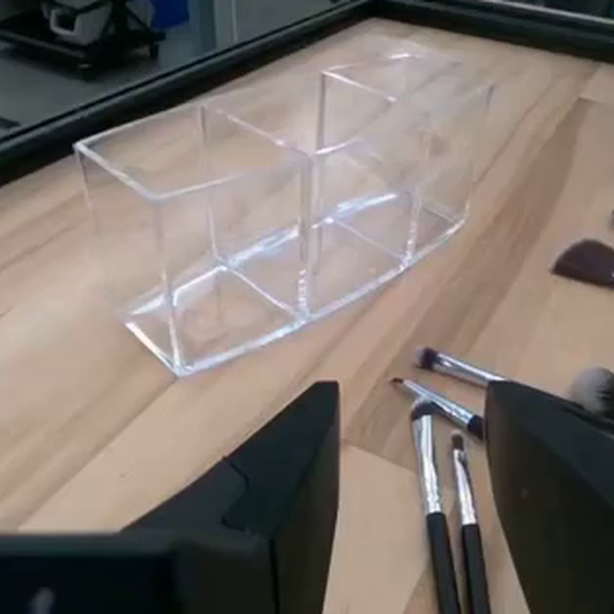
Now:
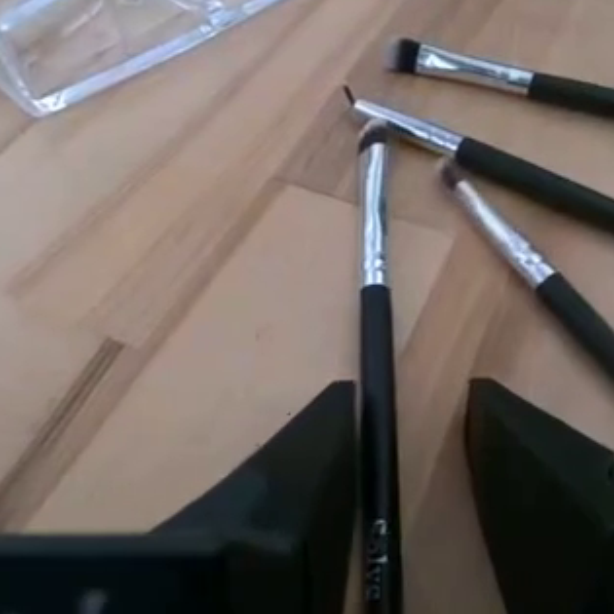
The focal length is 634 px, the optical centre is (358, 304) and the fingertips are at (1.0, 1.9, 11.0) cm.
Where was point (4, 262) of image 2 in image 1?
[163, 481]
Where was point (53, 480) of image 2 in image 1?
out of view
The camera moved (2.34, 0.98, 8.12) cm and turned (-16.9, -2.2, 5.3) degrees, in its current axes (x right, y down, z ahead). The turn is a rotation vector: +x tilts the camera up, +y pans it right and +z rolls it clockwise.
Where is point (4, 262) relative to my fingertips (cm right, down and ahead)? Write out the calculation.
In image 1: (163, 481)
Lens distortion: small
Corrected for the turn = (163, 481) rotated by (16.9, 2.2, -5.3) degrees = (204, 304)
Disparity in x = 204 - 4 = 200 px
Pixels from centre = 204 - 358 = -154 px
Depth = (focal length × move right - pixels from centre × move ahead) / disparity = (634 × 2.34 - (-154) × 8.12) / 200 = (1483.56 - (-1250.48)) / 200 = 2734.04 / 200 = 13.7 cm
Right of the camera = (x - centre x) × depth / focal length = (4 - 358) × 13.7 / 634 = -7.6 cm
Down from the camera = (y - centre y) × depth / focal length = (262 - 304) × 13.7 / 634 = -0.9 cm
From the fingertips = (right, down, depth) - fingertips = (-7.6, -0.9, 13.7) - (1.0, 1.9, 11.0) = (-8.6, -2.8, 2.7) cm
Between the fingers? no
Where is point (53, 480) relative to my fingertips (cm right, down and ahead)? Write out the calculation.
In image 1: out of view, so can't triangulate
Estimated depth ≈ 10.9 cm
Right of the camera = (x - centre x) × depth / focal length = (53 - 358) × 10.9 / 634 = -5.2 cm
Down from the camera = (y - centre y) × depth / focal length = (480 - 304) × 10.9 / 634 = 3.0 cm
From the fingertips = (right, down, depth) - fingertips = (-5.2, 3.0, 10.9) - (1.0, 1.9, 11.0) = (-6.2, 1.1, -0.1) cm
Between the fingers? no
